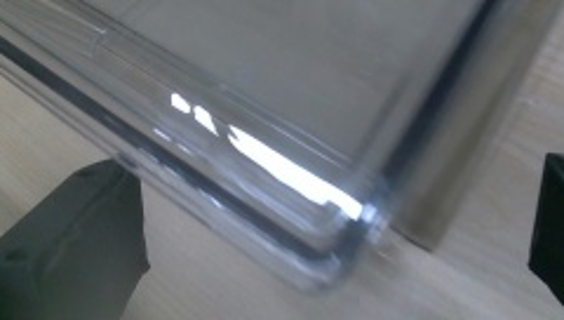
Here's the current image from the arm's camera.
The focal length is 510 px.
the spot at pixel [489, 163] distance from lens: 16 cm
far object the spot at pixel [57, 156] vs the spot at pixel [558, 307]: the spot at pixel [57, 156]
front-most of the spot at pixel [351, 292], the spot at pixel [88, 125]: the spot at pixel [351, 292]
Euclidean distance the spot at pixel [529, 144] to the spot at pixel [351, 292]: 7 cm
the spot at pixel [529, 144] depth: 16 cm
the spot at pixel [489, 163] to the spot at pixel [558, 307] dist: 5 cm
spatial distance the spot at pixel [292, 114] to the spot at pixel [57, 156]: 8 cm
